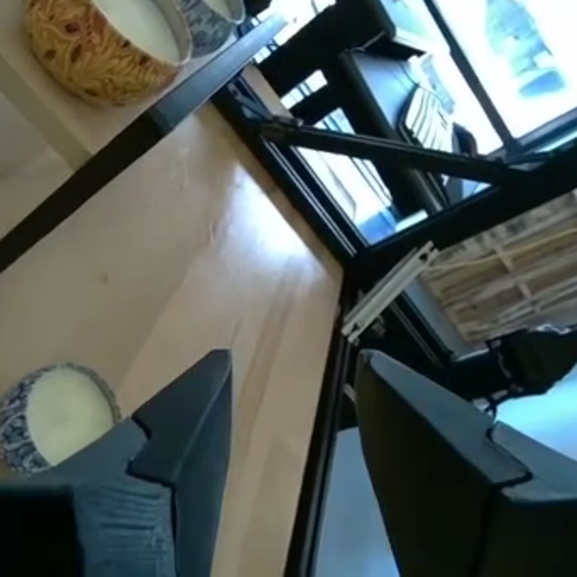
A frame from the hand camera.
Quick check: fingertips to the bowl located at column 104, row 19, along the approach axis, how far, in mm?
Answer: 101 millimeters
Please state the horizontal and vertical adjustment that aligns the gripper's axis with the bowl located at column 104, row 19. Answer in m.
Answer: left 0.06 meters / up 0.07 meters
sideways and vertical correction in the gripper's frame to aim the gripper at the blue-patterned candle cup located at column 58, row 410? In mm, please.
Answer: left 105 millimeters / down 104 millimeters
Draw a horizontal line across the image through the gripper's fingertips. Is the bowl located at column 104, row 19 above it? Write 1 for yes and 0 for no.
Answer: 1
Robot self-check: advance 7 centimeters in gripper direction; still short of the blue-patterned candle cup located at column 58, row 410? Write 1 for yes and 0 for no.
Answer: 1
